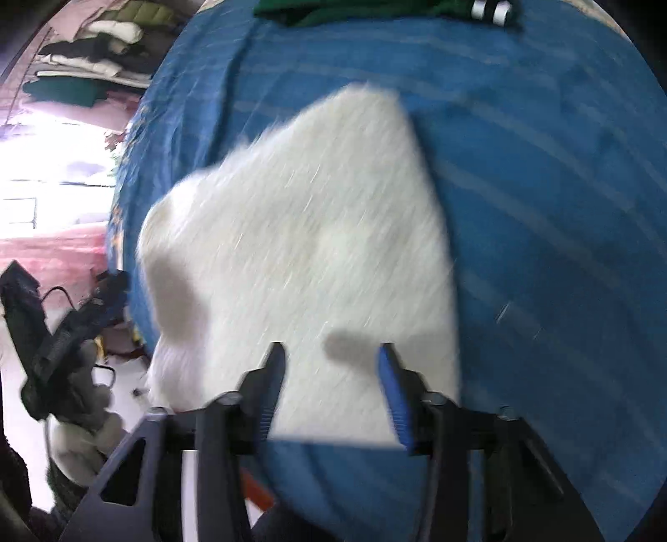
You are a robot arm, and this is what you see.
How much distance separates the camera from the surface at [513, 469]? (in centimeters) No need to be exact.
About 5 centimeters
